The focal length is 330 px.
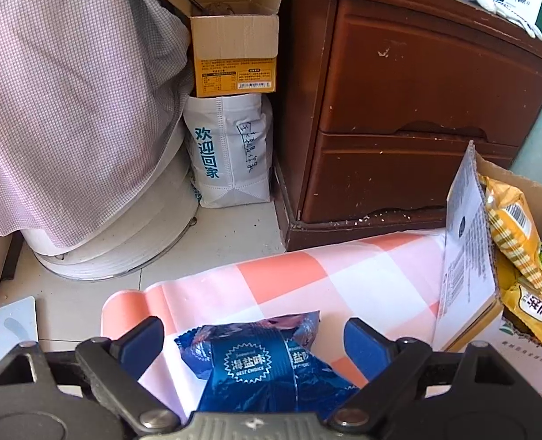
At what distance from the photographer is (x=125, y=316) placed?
7.44 inches

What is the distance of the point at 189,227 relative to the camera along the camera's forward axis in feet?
2.13

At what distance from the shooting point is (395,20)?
307 mm

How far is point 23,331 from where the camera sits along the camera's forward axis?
44.5cm

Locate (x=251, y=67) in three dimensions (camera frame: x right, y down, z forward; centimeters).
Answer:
(-2.8, -23.5, 46.7)

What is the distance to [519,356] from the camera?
0.13 meters

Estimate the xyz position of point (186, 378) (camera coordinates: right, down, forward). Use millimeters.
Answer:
(-48, 91, 171)

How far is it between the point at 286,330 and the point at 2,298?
2.160 feet

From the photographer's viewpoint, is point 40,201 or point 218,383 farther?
point 40,201

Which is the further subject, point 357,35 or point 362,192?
point 362,192

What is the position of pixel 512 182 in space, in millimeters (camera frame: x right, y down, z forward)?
(234, -41, 255)

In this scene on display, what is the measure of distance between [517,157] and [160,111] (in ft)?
2.15

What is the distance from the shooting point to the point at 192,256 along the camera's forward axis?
603mm

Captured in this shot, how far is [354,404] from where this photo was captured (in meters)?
0.06

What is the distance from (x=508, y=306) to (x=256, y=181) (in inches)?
20.78

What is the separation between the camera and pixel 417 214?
581 mm

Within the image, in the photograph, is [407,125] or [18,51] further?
[407,125]

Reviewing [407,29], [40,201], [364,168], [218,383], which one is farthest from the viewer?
[364,168]

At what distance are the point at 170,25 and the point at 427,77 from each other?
339 millimetres

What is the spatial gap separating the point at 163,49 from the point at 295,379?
0.44 meters

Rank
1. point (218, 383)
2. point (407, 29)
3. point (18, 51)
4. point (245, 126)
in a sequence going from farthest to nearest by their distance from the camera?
1. point (245, 126)
2. point (407, 29)
3. point (18, 51)
4. point (218, 383)

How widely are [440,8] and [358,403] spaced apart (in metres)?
0.40

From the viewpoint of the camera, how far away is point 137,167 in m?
0.45
